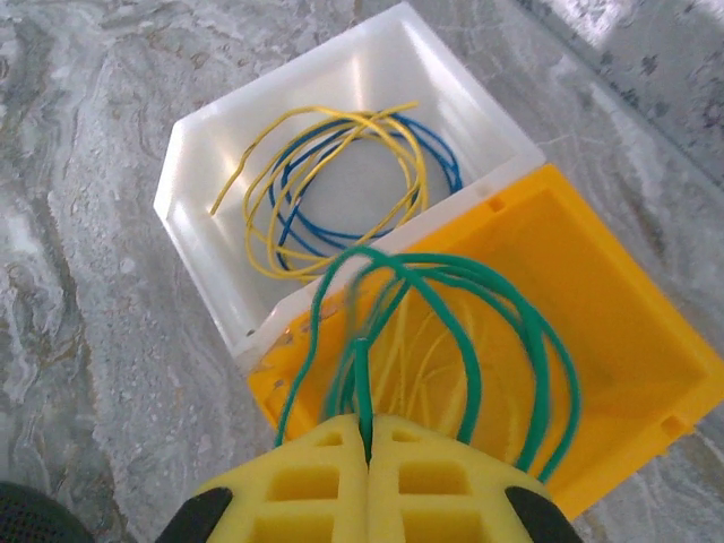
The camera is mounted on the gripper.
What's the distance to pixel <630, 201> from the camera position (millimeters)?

281 mm.

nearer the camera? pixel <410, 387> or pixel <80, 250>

Pixel <410, 387>.

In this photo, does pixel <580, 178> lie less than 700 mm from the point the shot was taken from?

Yes.

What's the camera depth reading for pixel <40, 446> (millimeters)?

256 mm.

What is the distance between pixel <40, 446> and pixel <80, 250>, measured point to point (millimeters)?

122 mm.

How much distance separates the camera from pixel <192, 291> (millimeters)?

280 mm.

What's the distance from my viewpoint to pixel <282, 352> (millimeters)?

198 mm.

